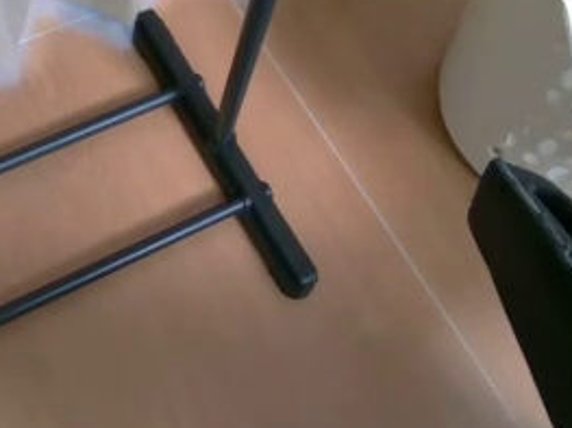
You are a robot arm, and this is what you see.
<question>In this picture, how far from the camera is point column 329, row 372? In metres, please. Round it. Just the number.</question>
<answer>0.78</answer>
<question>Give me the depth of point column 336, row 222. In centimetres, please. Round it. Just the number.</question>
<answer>86</answer>
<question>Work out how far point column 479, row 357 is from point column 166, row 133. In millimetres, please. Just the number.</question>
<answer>440</answer>
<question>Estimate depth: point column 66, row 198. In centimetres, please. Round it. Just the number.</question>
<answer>80</answer>
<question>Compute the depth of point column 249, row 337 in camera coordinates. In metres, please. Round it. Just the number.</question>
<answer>0.78</answer>
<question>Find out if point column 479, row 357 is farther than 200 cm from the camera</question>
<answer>Nope.</answer>
